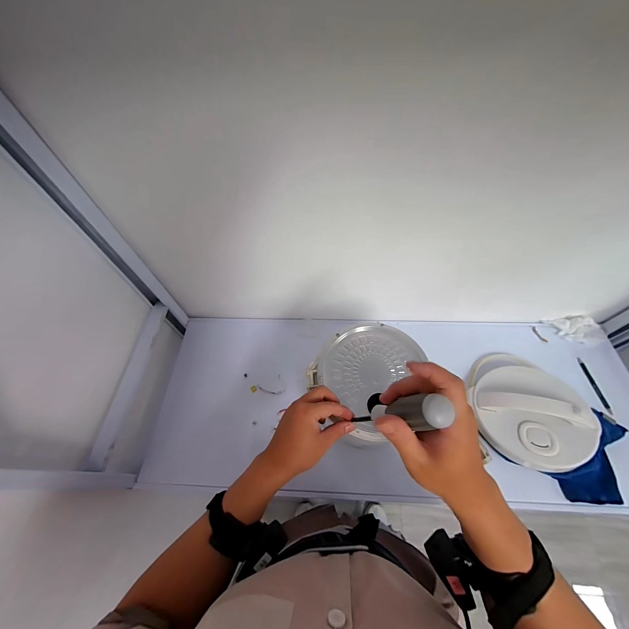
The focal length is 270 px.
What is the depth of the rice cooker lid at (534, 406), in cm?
56.9
